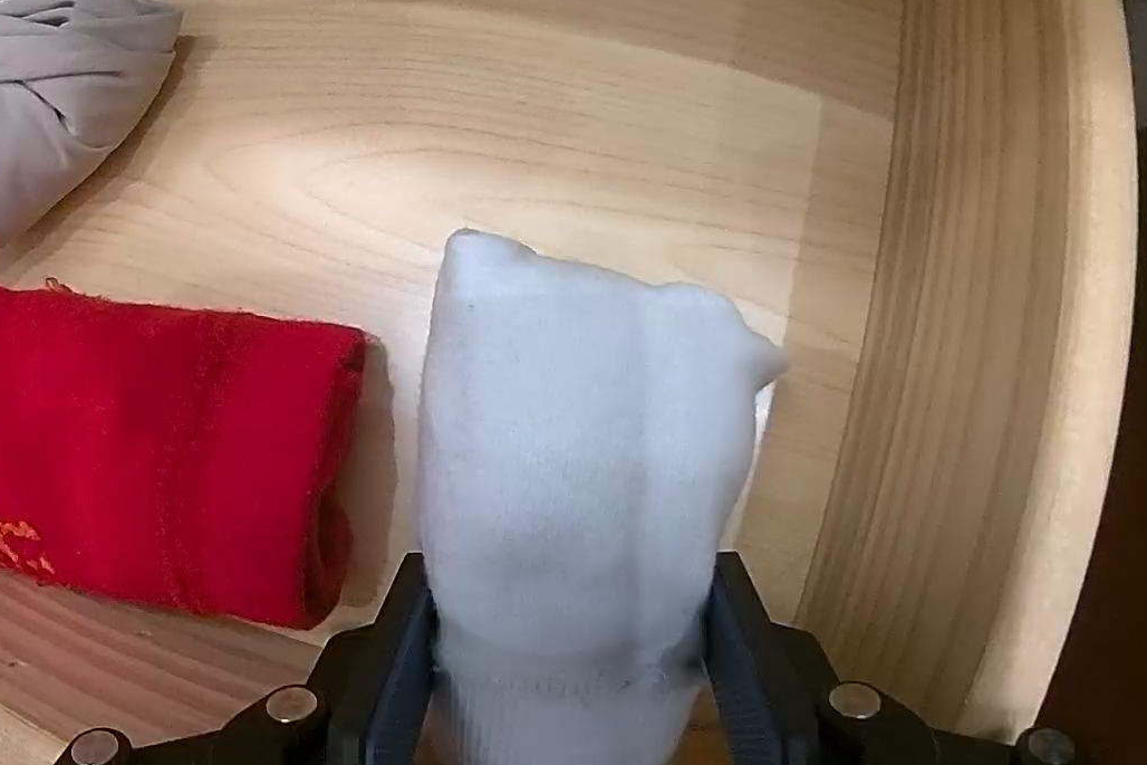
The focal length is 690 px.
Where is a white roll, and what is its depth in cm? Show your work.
Location: (574, 443)
Edge pixels: (417, 498), (713, 573)
Size in pixels = sqrt((713 - 417)^2 + (573 - 498)^2) = 305 px
Real size: about 4.6 cm
Distance = focal length * real size / size in pixels = 690 * 4.6 / 305 = 10.4 cm
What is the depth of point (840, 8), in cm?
14.5
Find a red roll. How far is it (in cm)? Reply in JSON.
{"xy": [105, 452], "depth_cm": 11.0}
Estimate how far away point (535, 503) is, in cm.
9.6
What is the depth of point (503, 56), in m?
0.141
